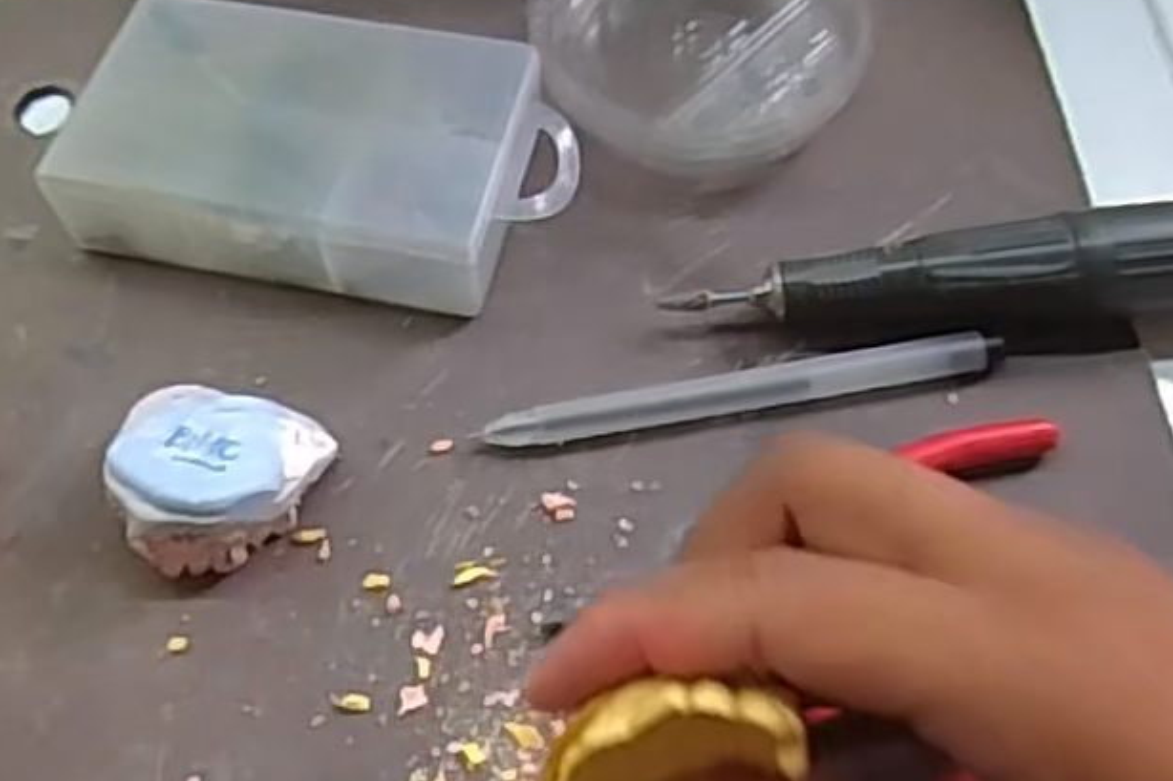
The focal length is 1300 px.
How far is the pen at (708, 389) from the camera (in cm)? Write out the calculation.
Opposite edges: (475, 436), (1000, 349)
Real span across the line of sight ≈ 12.9 cm
Span in pixels = √((1000 − 475)² + (436 − 349)²) = 532 px
Distance from the camera = focal length × real span / span in pixels = 1300 × 12.9 / 532 = 31.5 cm
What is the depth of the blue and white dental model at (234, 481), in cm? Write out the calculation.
Opposite edges: (103, 454), (337, 454)
Real span across the line of sight ≈ 5.4 cm
Span in pixels = 337 − 103 = 234 px
Distance from the camera = focal length × real span / span in pixels = 1300 × 5.4 / 234 = 30.0 cm
